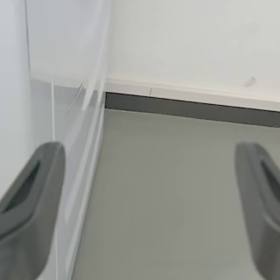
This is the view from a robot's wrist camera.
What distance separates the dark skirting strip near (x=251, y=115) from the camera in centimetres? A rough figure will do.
96 cm
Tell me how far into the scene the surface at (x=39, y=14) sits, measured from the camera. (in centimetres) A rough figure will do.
27 cm
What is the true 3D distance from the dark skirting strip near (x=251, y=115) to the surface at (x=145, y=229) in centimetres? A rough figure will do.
40 cm
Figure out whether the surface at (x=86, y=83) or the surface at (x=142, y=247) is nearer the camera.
the surface at (x=86, y=83)
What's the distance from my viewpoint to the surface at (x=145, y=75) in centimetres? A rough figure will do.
93 cm
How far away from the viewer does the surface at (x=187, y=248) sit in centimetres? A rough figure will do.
69 cm
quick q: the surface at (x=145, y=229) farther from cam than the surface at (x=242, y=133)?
no
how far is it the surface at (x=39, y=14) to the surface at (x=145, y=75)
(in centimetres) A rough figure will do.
67 cm
